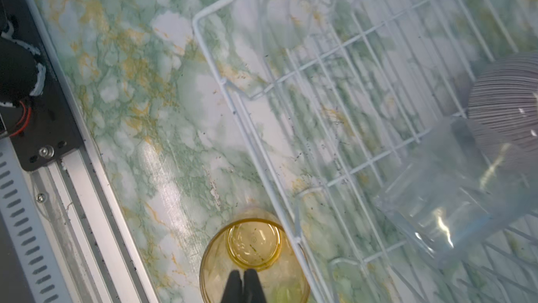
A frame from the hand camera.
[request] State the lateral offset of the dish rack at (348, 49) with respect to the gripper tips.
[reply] 12.2 cm right
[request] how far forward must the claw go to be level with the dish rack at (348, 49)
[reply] 23.7 cm
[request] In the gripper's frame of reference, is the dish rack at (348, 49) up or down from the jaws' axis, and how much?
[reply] 3.6 cm up
